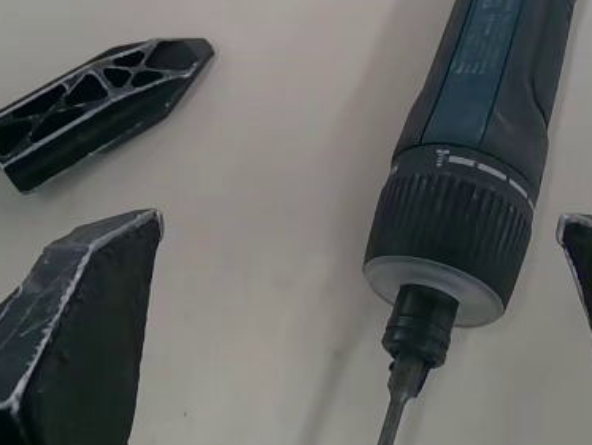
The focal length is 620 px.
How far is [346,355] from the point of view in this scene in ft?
0.519

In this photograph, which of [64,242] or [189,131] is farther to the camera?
[189,131]

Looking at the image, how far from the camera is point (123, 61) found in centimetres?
18.3

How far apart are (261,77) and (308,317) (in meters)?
0.077

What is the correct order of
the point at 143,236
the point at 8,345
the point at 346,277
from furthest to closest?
the point at 346,277 → the point at 143,236 → the point at 8,345

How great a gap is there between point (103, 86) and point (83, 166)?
0.94 inches

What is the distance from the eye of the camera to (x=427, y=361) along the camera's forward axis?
0.131 metres

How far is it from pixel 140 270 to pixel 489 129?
9.0cm

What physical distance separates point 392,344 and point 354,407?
0.094 ft

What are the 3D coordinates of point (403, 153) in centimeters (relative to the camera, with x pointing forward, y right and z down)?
(14.9, 2.6, -1.7)

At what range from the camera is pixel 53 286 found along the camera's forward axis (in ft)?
0.233

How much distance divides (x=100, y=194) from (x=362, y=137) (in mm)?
78

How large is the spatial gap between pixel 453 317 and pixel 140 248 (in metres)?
0.072

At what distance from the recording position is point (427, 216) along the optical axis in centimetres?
13.4

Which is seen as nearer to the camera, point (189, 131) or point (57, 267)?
point (57, 267)

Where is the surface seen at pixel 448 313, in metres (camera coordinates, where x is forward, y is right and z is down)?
(0.134, 0.033, 0.019)

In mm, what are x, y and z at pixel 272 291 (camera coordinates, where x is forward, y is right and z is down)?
(165, -6, 18)

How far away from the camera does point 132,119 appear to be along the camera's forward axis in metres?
0.179

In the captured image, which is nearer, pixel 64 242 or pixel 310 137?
pixel 64 242

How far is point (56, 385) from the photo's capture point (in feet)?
0.217

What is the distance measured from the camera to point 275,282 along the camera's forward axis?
166mm

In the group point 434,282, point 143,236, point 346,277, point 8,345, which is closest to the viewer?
point 8,345

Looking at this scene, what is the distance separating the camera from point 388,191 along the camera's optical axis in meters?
0.146
